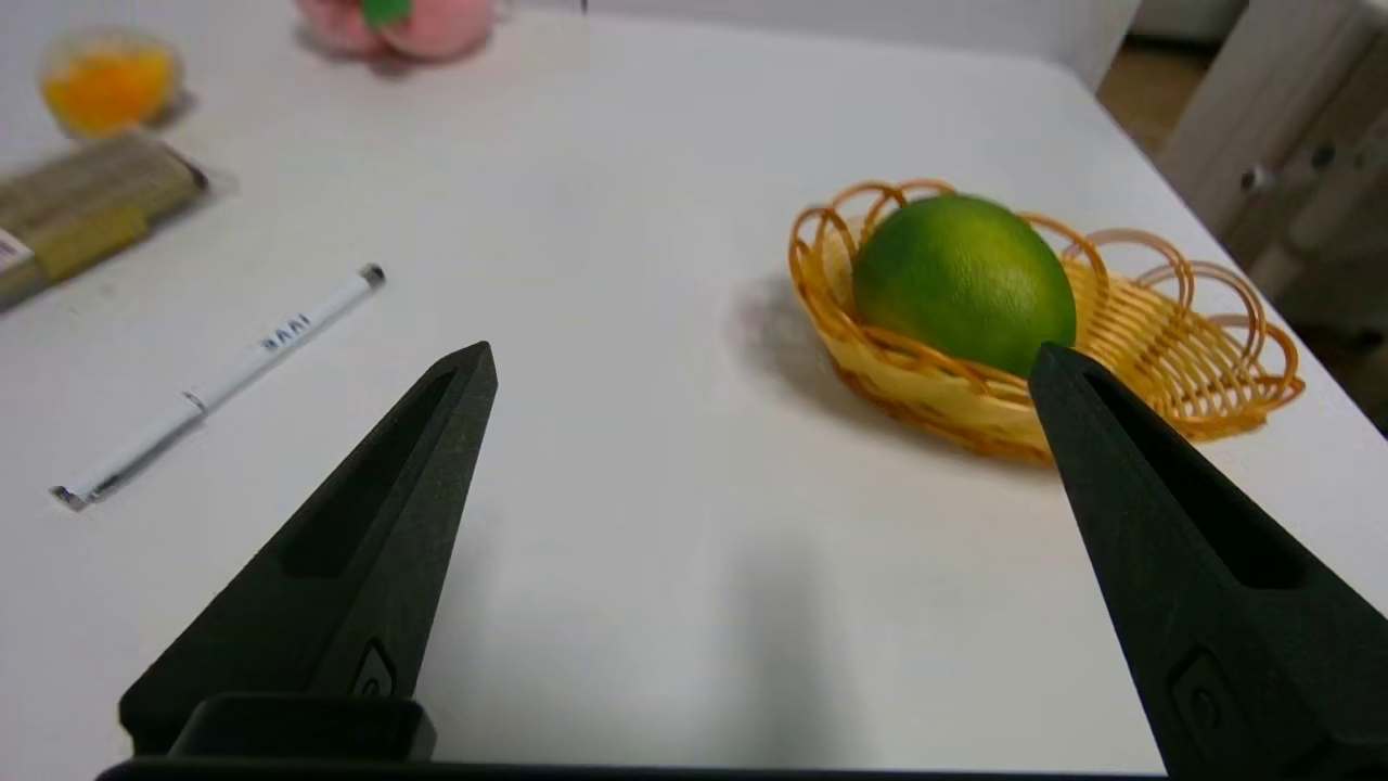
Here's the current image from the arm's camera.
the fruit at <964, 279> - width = 56 mm
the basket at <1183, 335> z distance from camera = 248 mm
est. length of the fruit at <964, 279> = 79 mm
